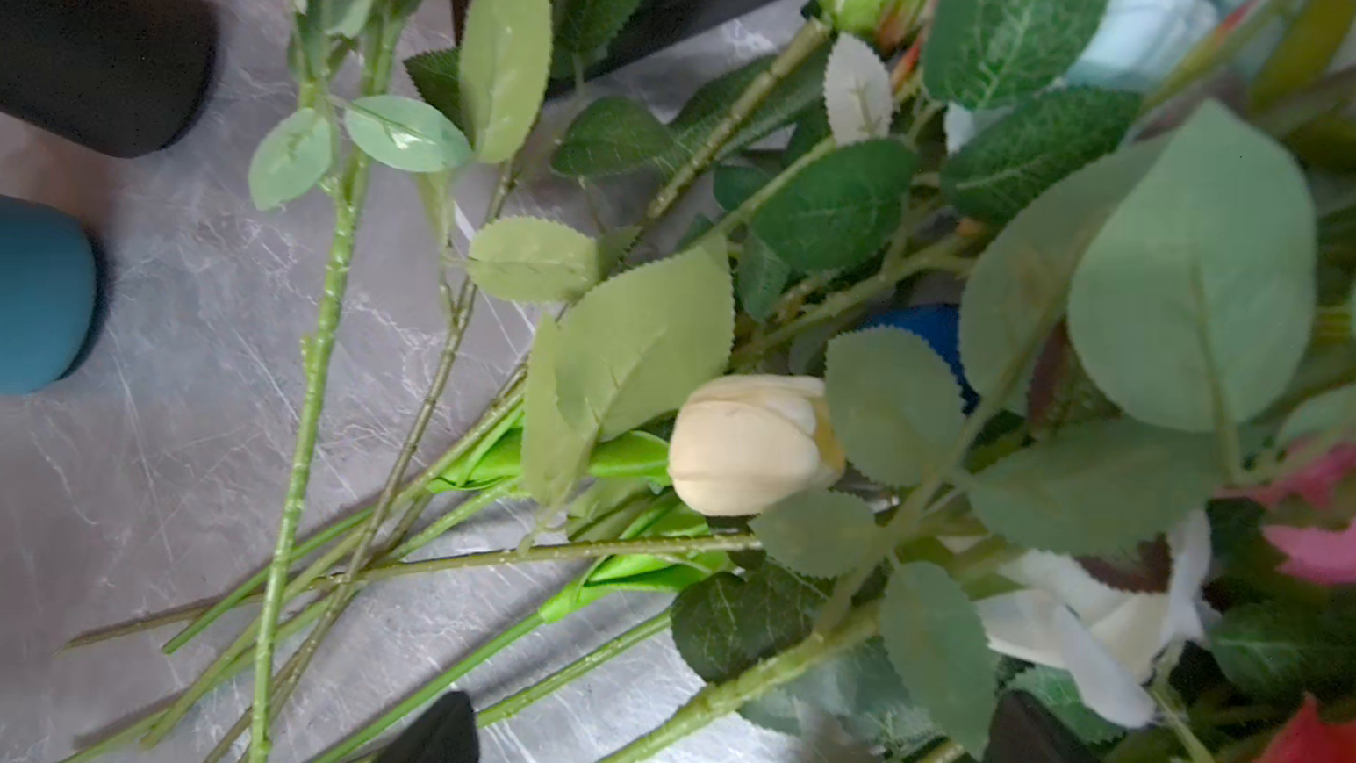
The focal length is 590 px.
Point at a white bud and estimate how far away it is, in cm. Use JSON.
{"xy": [755, 449], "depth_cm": 14.1}
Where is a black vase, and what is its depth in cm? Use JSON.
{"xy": [59, 28], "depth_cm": 26.3}
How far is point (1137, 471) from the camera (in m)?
0.096
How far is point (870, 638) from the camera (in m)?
0.125
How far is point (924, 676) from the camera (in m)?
0.109
